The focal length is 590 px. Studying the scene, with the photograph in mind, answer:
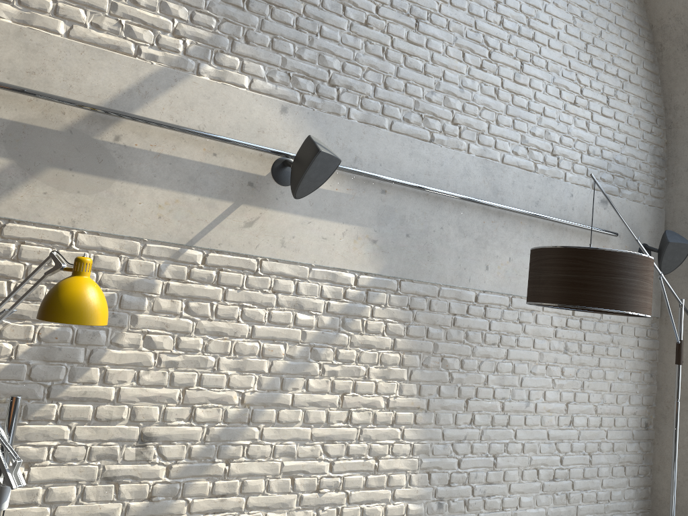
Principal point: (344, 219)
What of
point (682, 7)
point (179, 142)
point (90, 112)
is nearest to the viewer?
point (90, 112)

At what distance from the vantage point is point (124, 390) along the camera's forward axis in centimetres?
251

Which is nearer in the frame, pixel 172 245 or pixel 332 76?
pixel 172 245

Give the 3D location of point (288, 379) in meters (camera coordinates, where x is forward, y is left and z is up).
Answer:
(2.87, 0.27, -0.77)

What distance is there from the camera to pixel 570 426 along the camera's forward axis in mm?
3776

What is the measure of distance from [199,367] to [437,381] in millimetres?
1346

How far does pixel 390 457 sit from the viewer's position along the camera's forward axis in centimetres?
312

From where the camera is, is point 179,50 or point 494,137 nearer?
point 179,50

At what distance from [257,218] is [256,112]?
0.51 meters

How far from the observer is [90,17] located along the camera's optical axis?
8.33ft

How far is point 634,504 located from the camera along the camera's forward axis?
401cm

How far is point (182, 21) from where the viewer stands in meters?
2.73

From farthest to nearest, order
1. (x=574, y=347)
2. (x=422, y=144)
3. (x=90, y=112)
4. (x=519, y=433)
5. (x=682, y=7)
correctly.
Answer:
(x=682, y=7) > (x=574, y=347) > (x=519, y=433) > (x=422, y=144) > (x=90, y=112)

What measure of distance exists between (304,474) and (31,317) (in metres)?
1.45

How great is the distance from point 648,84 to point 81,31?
3.82 m

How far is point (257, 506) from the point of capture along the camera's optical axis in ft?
9.03

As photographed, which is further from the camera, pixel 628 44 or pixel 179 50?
pixel 628 44

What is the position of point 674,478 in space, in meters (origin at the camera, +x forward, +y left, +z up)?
(3.64, -2.03, -1.59)

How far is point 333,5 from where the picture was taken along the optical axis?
3115 mm

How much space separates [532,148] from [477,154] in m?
0.46

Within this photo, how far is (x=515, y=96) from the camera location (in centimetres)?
371

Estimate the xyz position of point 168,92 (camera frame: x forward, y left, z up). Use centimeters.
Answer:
(267, 79, 57)

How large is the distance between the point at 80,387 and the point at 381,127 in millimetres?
1913
